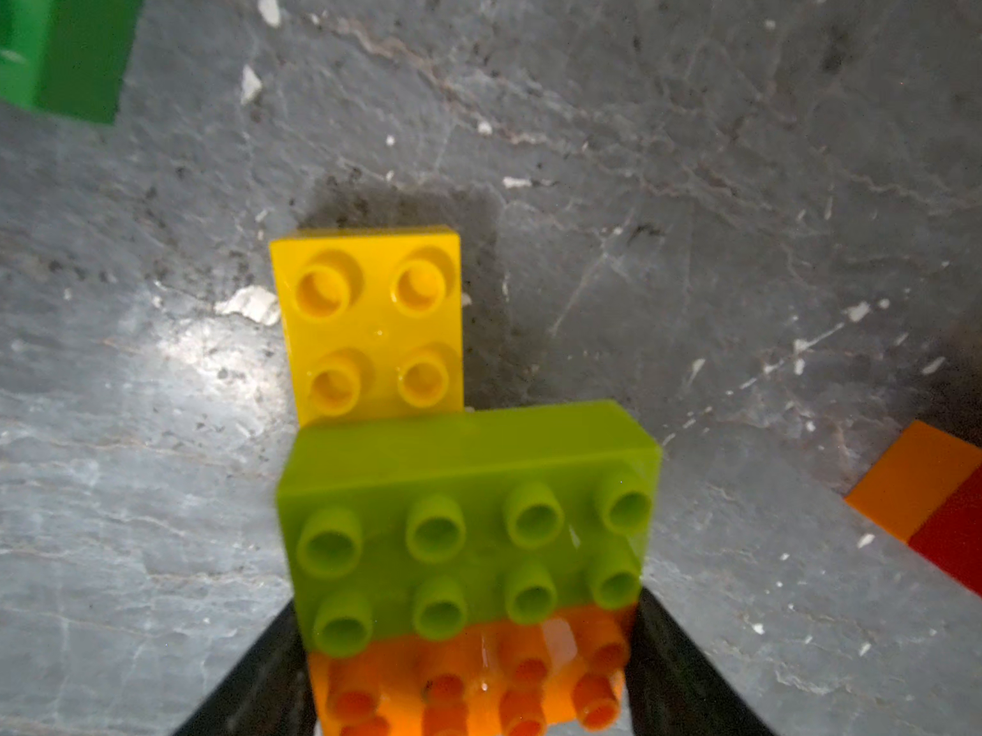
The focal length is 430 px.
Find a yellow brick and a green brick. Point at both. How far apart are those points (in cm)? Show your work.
Yellow brick: at (371, 293), depth ~ 7.1 cm
Green brick: at (35, 37), depth ~ 5.7 cm
Offset in the image plane ~ 5.1 cm
Depth offset = 7.1 - 5.7 = 1.4 cm
Distance = sqrt(offset in the image plane**2 + depth offset**2) = sqrt(5.1**2 + 1.4**2) = 5.3 cm
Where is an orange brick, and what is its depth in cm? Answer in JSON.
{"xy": [928, 463], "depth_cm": 12.6}
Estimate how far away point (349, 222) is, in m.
0.083
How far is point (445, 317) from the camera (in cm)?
7.5
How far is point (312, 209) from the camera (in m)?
0.081
